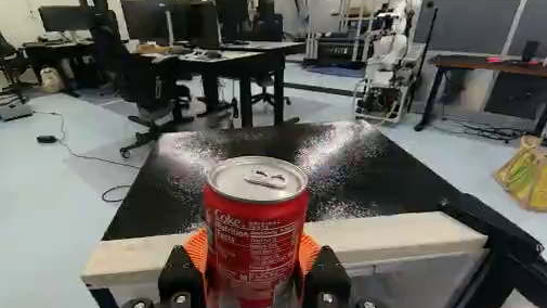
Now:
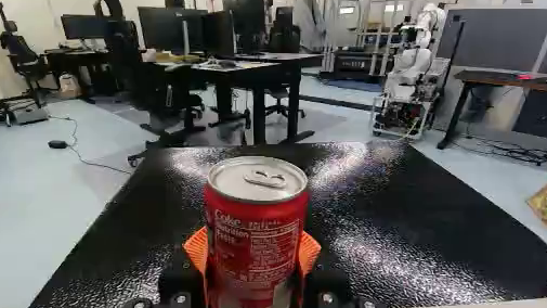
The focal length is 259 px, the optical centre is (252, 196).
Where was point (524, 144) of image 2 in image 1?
[494, 123]
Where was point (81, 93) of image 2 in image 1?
[64, 87]
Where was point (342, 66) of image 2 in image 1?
[326, 52]
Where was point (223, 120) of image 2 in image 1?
[211, 110]
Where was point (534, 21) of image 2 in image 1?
[502, 5]
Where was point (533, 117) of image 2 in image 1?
[502, 98]
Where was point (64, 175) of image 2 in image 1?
[57, 168]
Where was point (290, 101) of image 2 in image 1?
[276, 89]
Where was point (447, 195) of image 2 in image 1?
[387, 158]
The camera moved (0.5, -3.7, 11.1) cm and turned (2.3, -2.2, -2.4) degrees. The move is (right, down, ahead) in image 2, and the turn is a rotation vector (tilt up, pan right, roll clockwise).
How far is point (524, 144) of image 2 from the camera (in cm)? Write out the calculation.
In image 1: (494, 123)
Lens distortion: too large to triangulate
Estimated depth ≈ 241.9 cm
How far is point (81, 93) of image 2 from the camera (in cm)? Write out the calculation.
In image 1: (64, 87)
Lens distortion: small
Without the rotation = (64, 87) rotated by (-2.3, 2.2, 2.4) degrees = (86, 94)
Shift in x = 86 − 81 = 5 px, too small to triangulate
Estimated depth ≈ 468.2 cm
